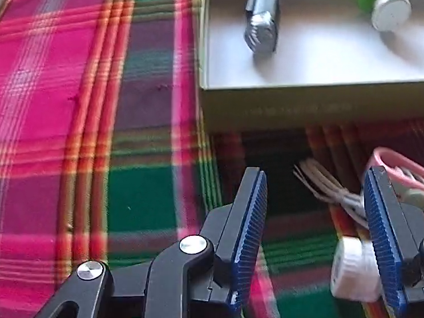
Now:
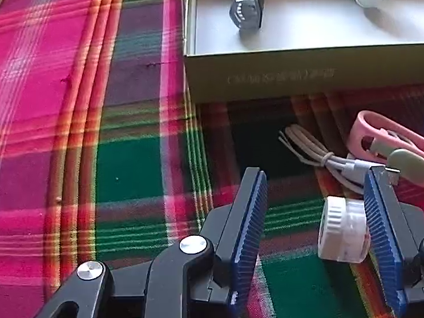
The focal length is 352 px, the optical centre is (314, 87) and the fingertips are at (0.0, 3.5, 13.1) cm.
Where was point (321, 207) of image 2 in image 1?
[335, 245]
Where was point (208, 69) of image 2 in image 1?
[224, 101]
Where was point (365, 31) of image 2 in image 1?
[381, 57]
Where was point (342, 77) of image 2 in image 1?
[358, 110]
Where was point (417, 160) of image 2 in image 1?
out of view
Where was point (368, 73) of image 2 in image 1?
[384, 105]
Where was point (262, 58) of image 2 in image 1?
[280, 91]
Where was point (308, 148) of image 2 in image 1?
[322, 184]
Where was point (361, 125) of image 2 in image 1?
[377, 165]
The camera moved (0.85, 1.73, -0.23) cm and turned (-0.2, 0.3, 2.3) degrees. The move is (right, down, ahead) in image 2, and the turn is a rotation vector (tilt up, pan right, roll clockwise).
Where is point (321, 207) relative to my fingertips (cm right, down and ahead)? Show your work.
In image 1: (335, 245)
Lens distortion: too large to triangulate
Depth by eye ≈ 16.1 cm
Right of the camera ≈ 0.3 cm
Down from the camera ≈ 5.7 cm
Offset = (right, down, depth) − fingertips = (0.3, 5.7, 16.1) − (0.0, 3.5, 13.1) = (0.3, 2.2, 3.0) cm
Between the fingers? no
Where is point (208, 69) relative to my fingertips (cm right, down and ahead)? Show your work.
In image 1: (224, 101)
Lens distortion: small
Corrected for the turn = (224, 101) rotated by (0.2, -0.3, -2.3) degrees = (223, 103)
Shift in y = 103 − 69 = 34 px
Pixels from centre = 103 − 87 = 16 px
Depth = (focal length × move down − pixels from centre × move ahead) / shift = (352 × 1.73 − 16 × (-0.23)) / 34 = (608.96 − (-3.68)) / 34 = 612.64 / 34 = 18.0 cm
Right of the camera ≈ -5.6 cm
Down from the camera ≈ -1.0 cm
Offset = (right, down, depth) − fingertips = (-5.6, -1.0, 18.0) − (0.0, 3.5, 13.1) = (-5.6, -4.5, 4.9) cm
Between the fingers? no
